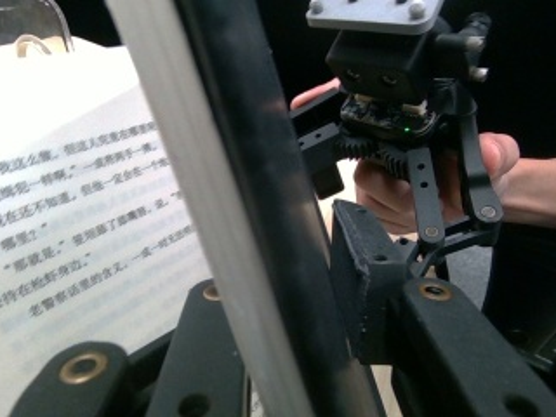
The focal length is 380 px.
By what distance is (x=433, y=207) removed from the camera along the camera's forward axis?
0.166 metres

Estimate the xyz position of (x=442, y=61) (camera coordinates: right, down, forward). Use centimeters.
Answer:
(7.7, -6.9, 17.8)

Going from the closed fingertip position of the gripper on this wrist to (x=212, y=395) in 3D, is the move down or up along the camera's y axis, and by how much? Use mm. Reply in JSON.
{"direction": "down", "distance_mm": 18}

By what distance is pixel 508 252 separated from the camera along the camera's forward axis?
36.8cm

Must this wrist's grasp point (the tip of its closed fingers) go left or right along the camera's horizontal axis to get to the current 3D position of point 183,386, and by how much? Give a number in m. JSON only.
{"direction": "left", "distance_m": 0.020}

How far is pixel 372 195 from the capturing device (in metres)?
0.230

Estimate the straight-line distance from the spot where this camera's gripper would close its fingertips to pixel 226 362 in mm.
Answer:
61

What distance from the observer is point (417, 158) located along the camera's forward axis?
18.3 centimetres

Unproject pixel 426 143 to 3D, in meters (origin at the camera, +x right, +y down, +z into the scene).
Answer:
(0.075, -0.033, 0.191)

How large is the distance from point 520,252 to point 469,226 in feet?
0.792

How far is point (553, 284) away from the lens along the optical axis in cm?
36.2

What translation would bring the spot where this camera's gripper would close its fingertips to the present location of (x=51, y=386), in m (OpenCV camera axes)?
(-0.039, 0.018, -0.062)

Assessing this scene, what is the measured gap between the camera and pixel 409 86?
0.177m

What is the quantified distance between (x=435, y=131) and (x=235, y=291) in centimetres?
17.2

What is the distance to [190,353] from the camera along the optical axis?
0.192 ft

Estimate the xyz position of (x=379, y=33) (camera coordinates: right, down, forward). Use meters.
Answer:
(0.048, -0.083, 0.180)

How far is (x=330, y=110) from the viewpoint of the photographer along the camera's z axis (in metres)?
0.228

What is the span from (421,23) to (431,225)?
0.279 ft

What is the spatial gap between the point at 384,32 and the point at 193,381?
0.164 meters

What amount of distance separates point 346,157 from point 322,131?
0.066ft

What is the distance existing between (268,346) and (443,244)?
12.6 centimetres

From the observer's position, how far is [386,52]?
175 mm
